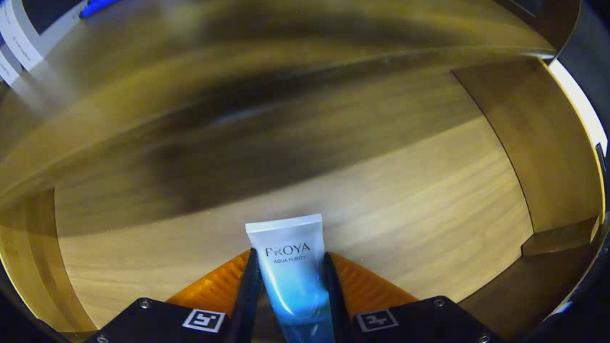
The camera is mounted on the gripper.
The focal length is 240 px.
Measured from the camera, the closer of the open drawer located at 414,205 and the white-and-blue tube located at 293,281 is the white-and-blue tube.
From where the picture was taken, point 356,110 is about 193 mm away.
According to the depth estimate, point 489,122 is 186 mm from the camera.
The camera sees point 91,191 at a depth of 165 mm.
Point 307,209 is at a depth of 167 mm.
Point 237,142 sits 183 mm from the camera.
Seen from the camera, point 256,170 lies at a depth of 176 mm.
